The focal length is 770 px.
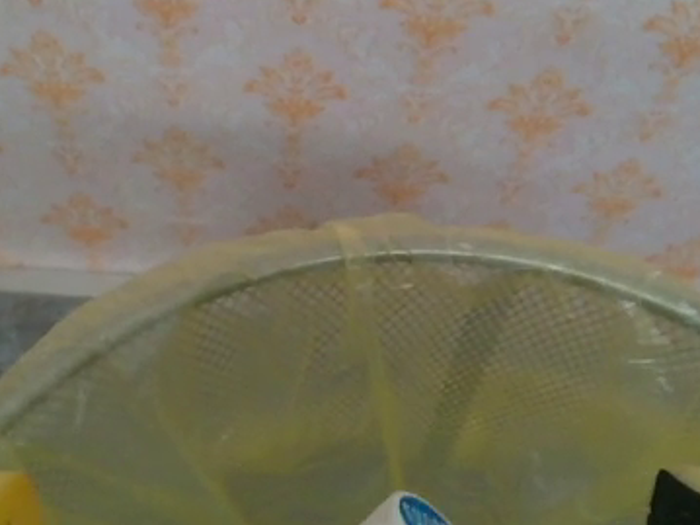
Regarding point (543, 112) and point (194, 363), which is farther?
point (543, 112)

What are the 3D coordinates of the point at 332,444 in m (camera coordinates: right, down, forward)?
(-0.006, 0.061, 0.260)

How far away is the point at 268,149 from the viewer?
1.564 feet

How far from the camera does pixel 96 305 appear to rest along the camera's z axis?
192mm

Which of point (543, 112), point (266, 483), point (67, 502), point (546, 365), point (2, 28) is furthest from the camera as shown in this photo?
point (543, 112)

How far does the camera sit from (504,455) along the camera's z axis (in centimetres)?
26.7

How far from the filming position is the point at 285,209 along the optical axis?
0.517 meters

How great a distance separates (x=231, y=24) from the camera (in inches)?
16.06

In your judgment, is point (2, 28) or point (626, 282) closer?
point (626, 282)

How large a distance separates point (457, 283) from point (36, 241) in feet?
1.360

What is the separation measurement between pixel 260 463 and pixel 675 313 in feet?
0.437

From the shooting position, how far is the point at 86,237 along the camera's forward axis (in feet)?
1.766

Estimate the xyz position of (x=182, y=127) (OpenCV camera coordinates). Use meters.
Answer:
(-0.103, -0.082, 0.463)

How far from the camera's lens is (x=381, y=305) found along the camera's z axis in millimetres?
217

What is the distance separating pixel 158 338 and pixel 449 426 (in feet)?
0.377

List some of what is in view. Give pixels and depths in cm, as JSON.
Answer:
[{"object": "bin", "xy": [355, 244], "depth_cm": 20.9}]

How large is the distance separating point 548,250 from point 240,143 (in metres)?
0.295

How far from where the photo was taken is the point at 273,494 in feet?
0.874
